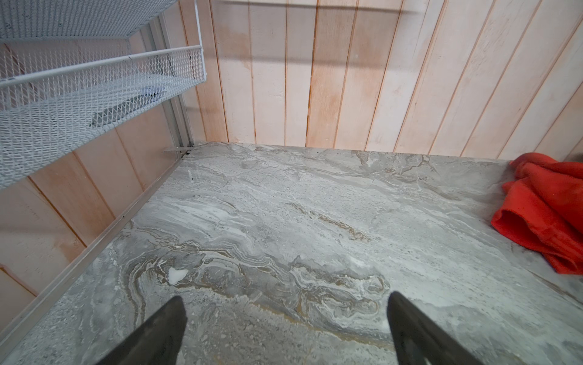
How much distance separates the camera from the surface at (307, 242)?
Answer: approx. 25.5cm
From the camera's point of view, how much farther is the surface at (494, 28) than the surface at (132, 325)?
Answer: approx. 15.8cm
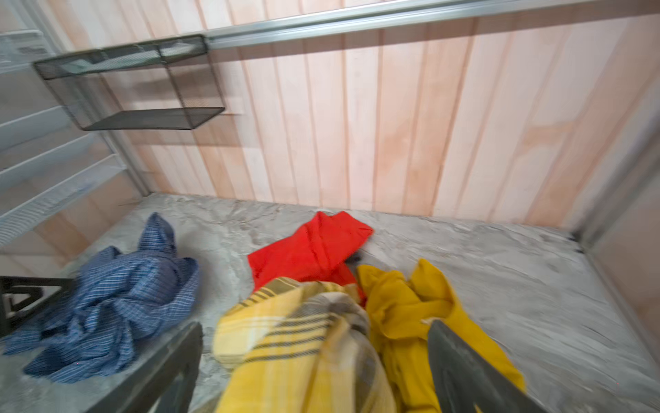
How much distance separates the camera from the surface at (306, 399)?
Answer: approx. 15.9cm
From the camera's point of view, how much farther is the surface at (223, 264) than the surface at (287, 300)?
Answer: approx. 29.4cm
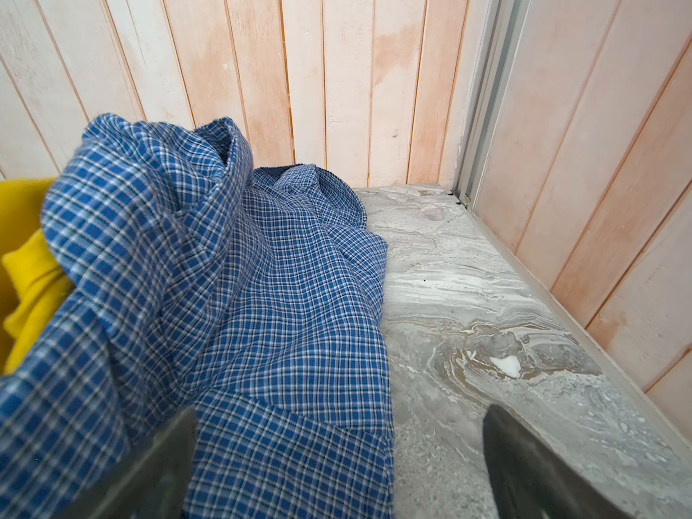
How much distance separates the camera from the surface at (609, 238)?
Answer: approx. 29.6cm
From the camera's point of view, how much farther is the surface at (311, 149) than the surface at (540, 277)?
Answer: approx. 7.1cm
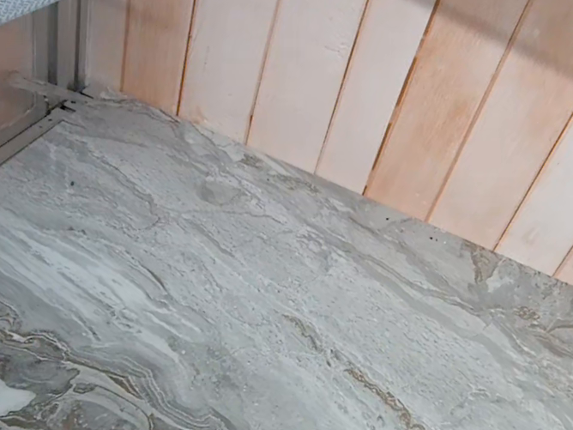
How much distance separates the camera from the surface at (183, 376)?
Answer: approx. 31.6cm
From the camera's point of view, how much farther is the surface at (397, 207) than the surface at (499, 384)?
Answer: approx. 17.1cm
